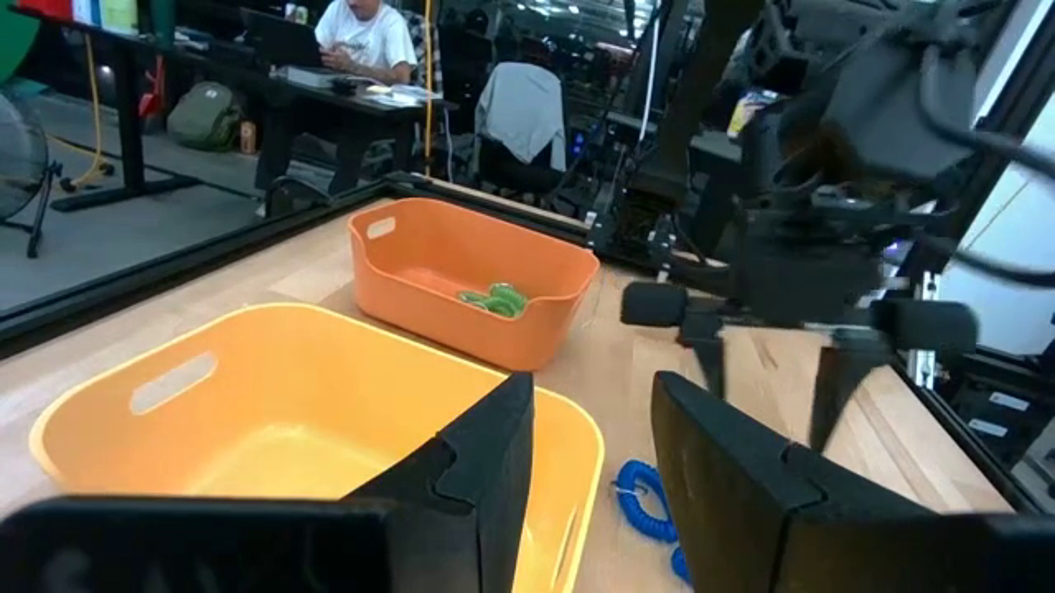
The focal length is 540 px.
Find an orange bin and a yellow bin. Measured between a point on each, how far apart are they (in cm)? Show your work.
Orange bin: pixel (544, 270), depth ≈ 54.2 cm
Yellow bin: pixel (99, 445), depth ≈ 22.4 cm
Gap in the image plane ≈ 21.7 cm
Depth gap = 54.2 − 22.4 = 31.8 cm
Total distance = √(gap in the image plane² + depth gap²) = √(21.7² + 31.8²) = 38.5 cm
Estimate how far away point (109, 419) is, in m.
0.228
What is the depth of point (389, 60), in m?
2.157
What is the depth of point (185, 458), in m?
0.267
